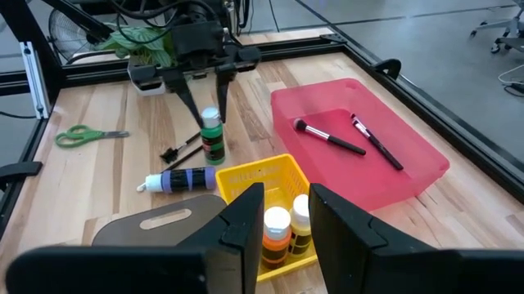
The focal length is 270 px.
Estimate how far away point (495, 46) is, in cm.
284.3
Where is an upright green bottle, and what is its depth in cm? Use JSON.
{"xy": [211, 138], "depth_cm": 39.8}
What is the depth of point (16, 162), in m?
0.44
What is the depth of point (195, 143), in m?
0.48
